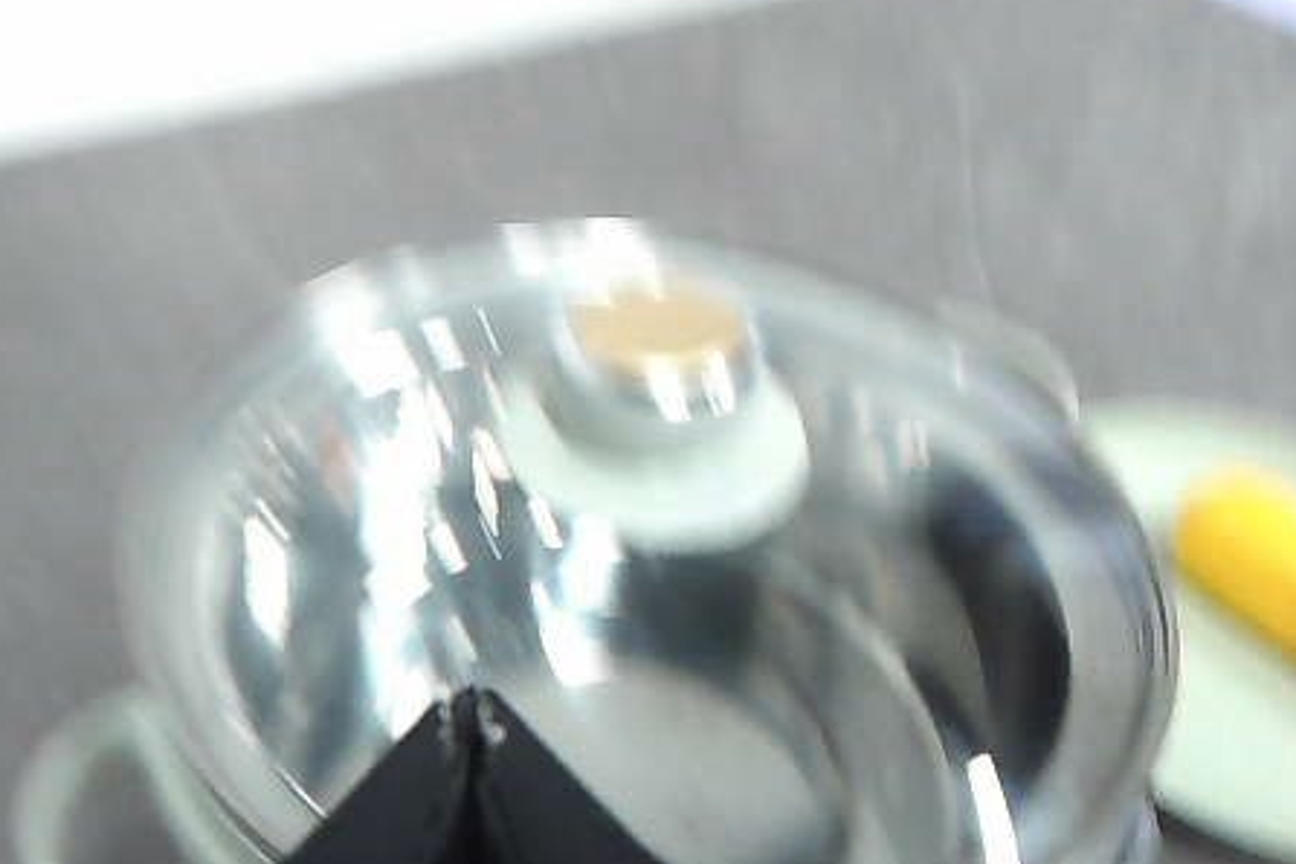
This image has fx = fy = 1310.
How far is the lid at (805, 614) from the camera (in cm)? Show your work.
Physical size ~ 24.2 cm
Edges: (157, 469), (1166, 696)
Apparent size = sqrt((1166 - 157)**2 + (696 - 469)**2) = 1034 px
Distance = focal length * physical size / apparent size = 1310 * 24.2 / 1034 = 30.7 cm
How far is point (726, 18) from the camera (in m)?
0.877
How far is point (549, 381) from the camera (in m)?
0.295
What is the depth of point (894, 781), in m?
0.401
